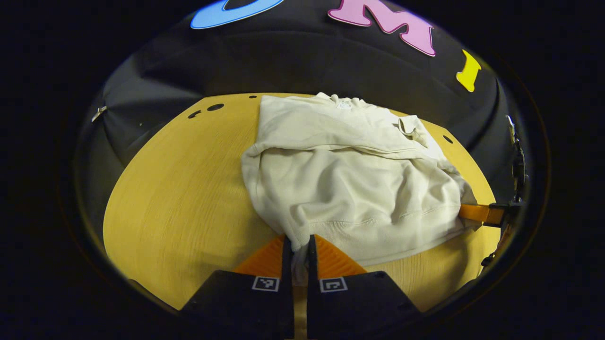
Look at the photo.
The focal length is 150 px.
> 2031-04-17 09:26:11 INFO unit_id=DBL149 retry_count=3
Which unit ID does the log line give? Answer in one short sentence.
The unit ID in the log line is DBL149.
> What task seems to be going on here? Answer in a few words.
Folding a garment
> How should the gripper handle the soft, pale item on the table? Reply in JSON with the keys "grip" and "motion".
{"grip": "pinch the fabric gently at an edge", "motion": "lift slowly and lay it down flat to avoid bunching"}
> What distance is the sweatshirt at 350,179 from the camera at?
7.0 in.
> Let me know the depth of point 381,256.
4.7 in.
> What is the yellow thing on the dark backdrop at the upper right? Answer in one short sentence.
It is a yellow letter I.
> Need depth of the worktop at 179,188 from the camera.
6.5 in.
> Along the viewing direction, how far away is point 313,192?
6.6 in.
